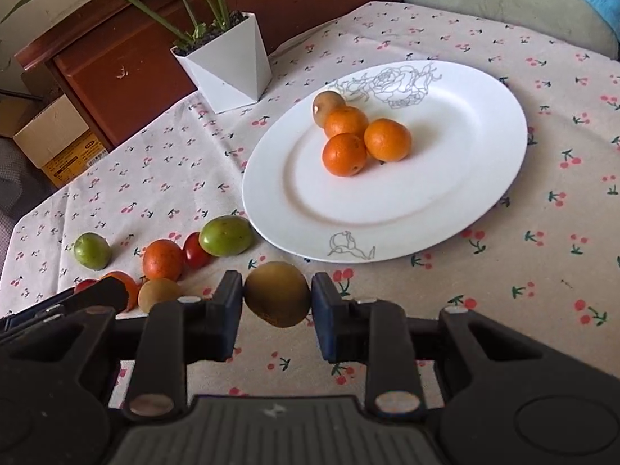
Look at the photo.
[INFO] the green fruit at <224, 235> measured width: 3.6 cm
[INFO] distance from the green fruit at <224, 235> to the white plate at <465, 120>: 18.1 cm
